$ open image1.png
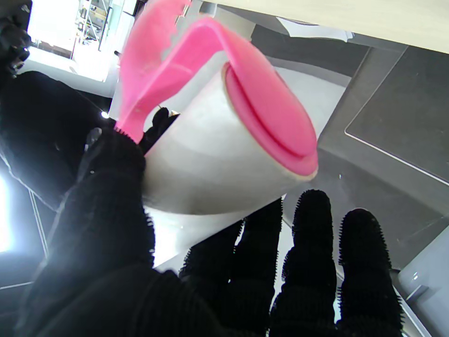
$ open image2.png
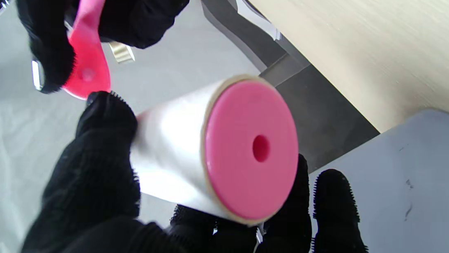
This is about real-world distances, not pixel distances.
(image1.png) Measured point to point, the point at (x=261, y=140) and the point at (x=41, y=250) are 343.3 cm apart.
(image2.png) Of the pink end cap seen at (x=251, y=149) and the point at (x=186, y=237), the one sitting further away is the point at (x=186, y=237).
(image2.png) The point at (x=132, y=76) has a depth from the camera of 68.3 cm.
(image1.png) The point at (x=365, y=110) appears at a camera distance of 46.9 cm.
